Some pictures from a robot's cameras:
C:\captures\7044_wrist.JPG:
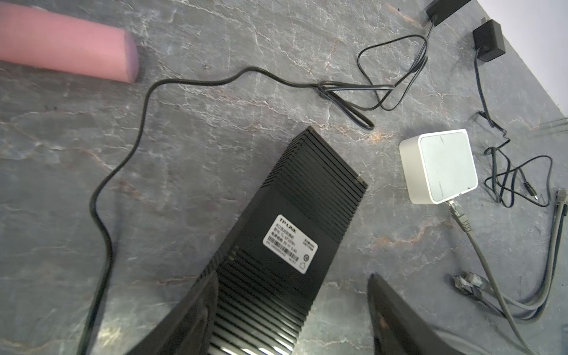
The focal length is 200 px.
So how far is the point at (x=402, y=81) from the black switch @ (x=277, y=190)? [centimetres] About 21.9 cm, straight-line.
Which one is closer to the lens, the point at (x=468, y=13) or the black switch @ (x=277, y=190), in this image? The closer one is the black switch @ (x=277, y=190).
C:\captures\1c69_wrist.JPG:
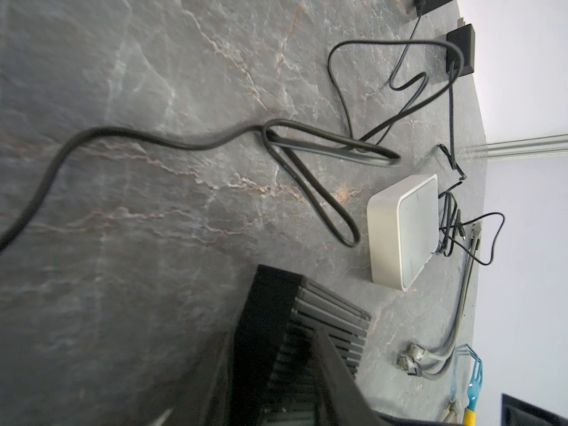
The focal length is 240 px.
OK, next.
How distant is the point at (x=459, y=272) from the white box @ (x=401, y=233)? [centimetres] That's roughly 37.6 cm.
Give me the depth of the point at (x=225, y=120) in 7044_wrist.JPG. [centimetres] Roughly 14.6 cm from the viewpoint.
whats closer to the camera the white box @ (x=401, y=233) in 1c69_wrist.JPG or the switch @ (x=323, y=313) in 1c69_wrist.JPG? Looks like the switch.
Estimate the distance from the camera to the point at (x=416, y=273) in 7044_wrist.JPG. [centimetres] About 21.1 cm from the camera.
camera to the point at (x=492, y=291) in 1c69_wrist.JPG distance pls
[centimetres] 66.6 cm, roughly.
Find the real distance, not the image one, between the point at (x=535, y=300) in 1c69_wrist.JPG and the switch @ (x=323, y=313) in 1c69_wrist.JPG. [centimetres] Approximately 80.6 cm.
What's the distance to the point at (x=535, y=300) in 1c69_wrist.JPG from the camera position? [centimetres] The camera is 63.0 cm from the point at (x=535, y=300) in 1c69_wrist.JPG.
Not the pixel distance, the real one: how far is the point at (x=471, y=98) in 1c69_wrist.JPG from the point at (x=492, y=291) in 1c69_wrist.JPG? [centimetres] Around 46.7 cm, point to point.
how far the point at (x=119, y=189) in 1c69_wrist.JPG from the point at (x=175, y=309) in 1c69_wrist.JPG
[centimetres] They're about 4.3 cm apart.
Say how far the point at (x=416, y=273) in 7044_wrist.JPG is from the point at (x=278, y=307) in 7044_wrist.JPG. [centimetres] Roughly 17.0 cm.
